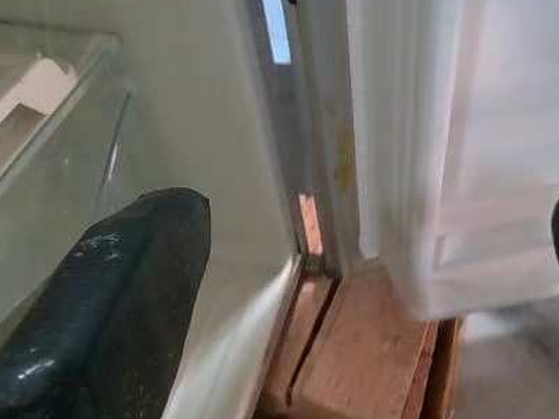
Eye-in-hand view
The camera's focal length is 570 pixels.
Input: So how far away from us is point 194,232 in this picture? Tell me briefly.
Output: 10 centimetres, roughly.
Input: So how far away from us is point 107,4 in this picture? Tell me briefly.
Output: 32 centimetres, roughly.
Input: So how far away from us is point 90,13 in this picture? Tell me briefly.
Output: 32 centimetres, roughly.
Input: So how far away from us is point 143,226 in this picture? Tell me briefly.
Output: 8 centimetres, roughly.
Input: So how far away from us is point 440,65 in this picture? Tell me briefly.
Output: 22 centimetres, roughly.
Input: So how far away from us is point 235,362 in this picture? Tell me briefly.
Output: 44 centimetres, roughly.
